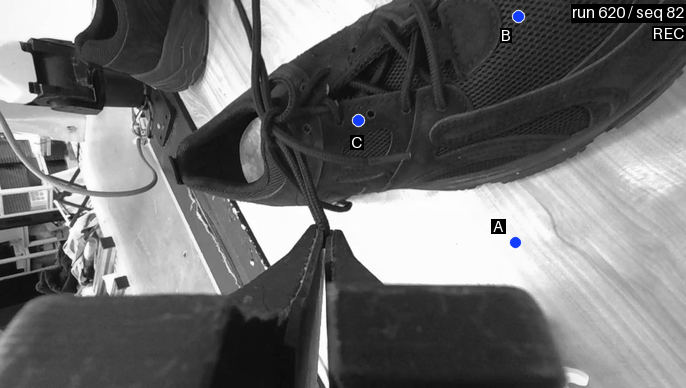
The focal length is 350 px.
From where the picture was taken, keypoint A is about 198 mm away.
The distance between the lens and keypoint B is 121 mm.
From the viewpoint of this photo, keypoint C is 158 mm away.
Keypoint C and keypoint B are 72 mm apart.
